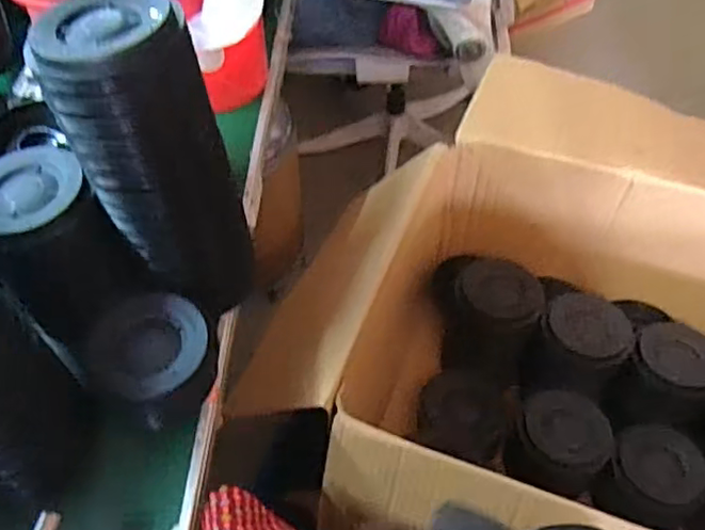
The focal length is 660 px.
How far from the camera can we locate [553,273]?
1.099m

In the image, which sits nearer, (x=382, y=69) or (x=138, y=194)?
(x=138, y=194)

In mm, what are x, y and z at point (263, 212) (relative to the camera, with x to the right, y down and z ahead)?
(-202, -119, 1492)

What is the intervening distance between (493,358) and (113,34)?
684mm

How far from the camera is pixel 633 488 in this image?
906mm

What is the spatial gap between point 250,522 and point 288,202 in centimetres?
104.7

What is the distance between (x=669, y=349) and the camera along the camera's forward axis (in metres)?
0.936

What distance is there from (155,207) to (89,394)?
183mm

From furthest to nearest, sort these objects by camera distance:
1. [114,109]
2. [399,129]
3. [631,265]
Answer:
[399,129] > [631,265] > [114,109]

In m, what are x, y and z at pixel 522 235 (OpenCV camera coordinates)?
(0.267, -0.047, 1.053)

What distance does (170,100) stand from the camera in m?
0.540

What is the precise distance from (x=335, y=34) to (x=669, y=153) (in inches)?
29.69

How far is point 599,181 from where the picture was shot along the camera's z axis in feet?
2.955

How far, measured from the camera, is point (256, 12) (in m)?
0.897

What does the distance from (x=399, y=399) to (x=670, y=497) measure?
0.416m

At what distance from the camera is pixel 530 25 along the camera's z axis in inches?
87.94

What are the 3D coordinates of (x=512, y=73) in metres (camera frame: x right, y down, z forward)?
(0.231, -0.277, 0.963)

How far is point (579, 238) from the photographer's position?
1.027 meters

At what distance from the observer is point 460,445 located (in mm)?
963

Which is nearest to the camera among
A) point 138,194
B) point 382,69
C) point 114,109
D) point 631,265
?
point 114,109

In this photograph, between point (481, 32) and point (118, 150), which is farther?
point (481, 32)

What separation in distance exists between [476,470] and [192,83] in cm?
44.1
